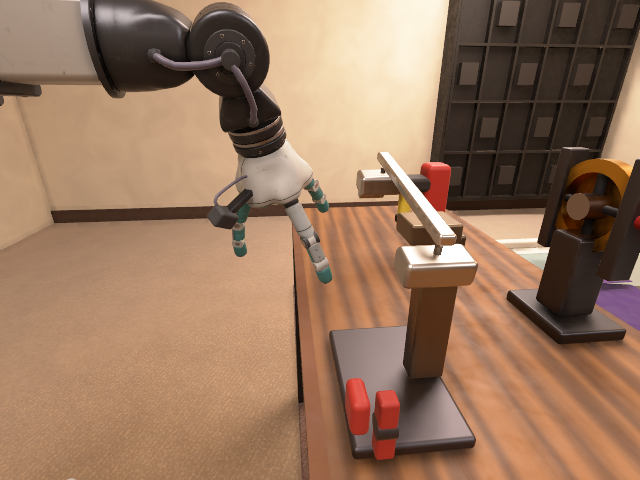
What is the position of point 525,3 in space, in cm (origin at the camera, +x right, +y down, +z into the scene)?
(176.6, -203.2, 286.0)

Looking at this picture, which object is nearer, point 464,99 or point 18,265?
point 18,265

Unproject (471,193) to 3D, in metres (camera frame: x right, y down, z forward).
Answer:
(1.602, -0.492, 3.519)

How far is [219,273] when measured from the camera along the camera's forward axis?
7.794 feet

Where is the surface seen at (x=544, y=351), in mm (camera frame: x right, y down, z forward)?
(301, 149, 446)

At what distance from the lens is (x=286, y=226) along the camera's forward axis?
330.5 centimetres

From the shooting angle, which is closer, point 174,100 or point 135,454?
point 135,454

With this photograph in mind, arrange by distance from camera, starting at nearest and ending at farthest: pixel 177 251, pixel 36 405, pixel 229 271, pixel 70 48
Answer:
1. pixel 70 48
2. pixel 36 405
3. pixel 229 271
4. pixel 177 251

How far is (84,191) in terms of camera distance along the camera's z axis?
333.6cm

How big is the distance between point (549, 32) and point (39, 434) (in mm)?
4357

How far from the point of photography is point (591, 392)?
0.382 m

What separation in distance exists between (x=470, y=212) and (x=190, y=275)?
299.8cm

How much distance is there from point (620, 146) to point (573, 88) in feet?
2.715

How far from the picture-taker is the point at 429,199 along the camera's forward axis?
693mm

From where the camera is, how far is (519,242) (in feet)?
4.784

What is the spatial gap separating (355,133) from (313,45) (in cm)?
88.3

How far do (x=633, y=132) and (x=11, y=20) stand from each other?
15.025 feet

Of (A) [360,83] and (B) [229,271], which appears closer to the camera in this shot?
(B) [229,271]

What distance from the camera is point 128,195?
3.393m

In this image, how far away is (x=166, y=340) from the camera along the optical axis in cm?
169.6

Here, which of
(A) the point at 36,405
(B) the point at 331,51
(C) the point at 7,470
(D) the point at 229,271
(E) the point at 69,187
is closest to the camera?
(C) the point at 7,470

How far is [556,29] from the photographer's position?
3.011m

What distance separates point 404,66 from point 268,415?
10.479 ft
